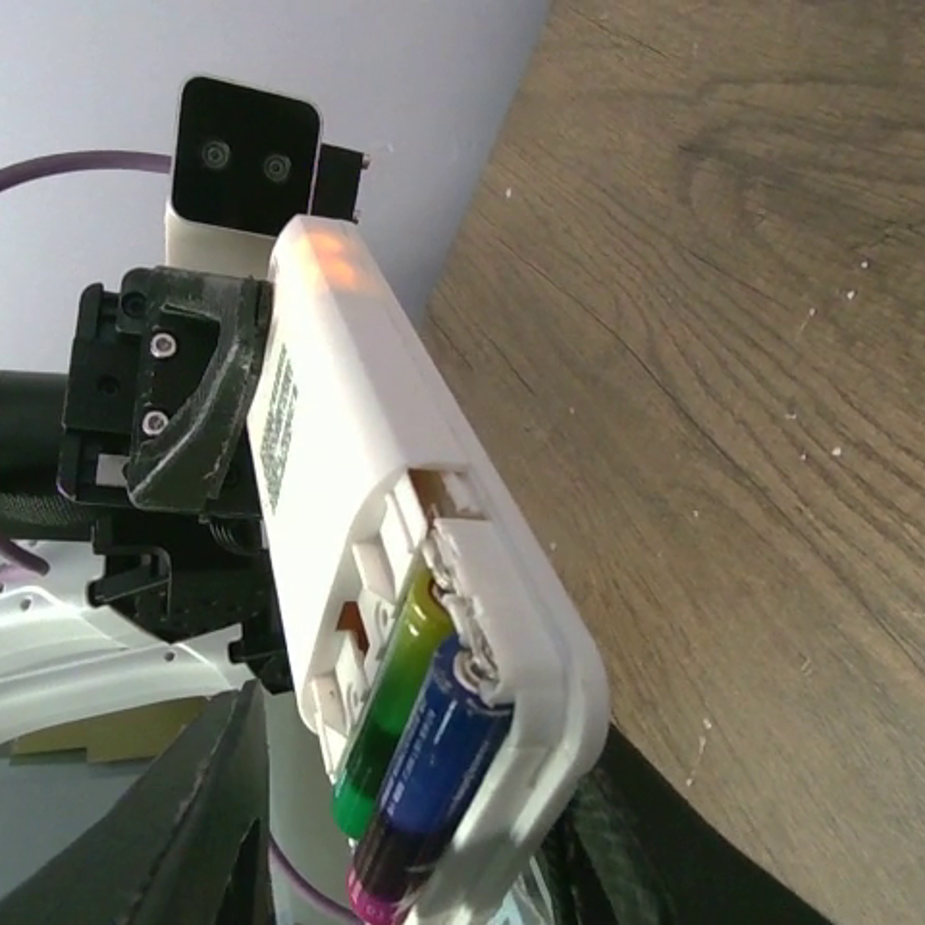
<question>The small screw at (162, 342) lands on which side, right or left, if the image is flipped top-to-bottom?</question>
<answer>Left.</answer>
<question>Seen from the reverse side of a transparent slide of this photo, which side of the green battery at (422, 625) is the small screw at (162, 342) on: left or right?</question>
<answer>Right.</answer>
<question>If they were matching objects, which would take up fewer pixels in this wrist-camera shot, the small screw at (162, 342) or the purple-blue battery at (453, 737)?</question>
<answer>The small screw.</answer>
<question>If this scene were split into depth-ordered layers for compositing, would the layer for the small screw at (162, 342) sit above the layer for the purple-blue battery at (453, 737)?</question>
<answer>No.</answer>
